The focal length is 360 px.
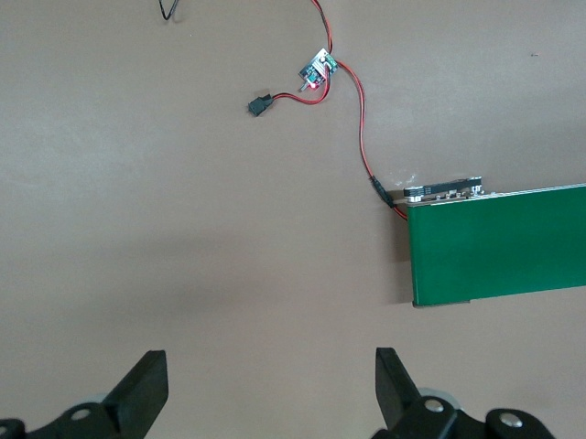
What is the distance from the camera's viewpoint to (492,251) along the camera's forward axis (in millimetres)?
504

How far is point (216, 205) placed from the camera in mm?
565

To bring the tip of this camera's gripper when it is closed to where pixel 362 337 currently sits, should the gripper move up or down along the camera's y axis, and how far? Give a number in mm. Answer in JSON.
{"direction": "down", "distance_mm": 132}

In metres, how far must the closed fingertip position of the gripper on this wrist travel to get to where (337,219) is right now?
0.418

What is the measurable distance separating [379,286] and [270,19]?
447 millimetres

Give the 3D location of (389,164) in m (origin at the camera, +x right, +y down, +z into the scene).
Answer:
(0.147, -0.093, 0.555)

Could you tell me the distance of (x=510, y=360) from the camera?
0.612 metres

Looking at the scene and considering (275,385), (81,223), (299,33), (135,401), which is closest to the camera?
(135,401)

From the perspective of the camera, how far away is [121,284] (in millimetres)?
587

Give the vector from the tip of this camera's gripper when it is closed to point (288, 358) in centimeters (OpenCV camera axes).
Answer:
(-0.2, 17.1, 44.5)

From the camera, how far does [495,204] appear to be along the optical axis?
494mm

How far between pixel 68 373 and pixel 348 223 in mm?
550

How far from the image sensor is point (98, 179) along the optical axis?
1.829ft

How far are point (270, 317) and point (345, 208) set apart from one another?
0.729ft

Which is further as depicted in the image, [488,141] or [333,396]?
[333,396]

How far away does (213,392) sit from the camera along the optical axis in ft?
2.035

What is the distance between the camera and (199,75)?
53.2cm

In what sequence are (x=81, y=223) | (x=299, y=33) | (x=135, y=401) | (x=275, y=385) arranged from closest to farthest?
(x=135, y=401)
(x=299, y=33)
(x=81, y=223)
(x=275, y=385)

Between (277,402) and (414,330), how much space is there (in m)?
0.270

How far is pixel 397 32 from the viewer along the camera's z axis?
521 mm

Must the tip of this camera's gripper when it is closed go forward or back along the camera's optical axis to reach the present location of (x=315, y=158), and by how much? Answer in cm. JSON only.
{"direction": "forward", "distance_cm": 38.9}

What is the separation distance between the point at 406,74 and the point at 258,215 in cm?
31.2

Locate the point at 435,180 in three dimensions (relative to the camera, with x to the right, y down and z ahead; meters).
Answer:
(0.220, -0.068, 0.559)

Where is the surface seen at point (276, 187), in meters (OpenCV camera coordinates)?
(-0.030, -0.056, 0.561)

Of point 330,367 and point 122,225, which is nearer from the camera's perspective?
point 122,225

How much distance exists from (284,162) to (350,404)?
0.438 metres
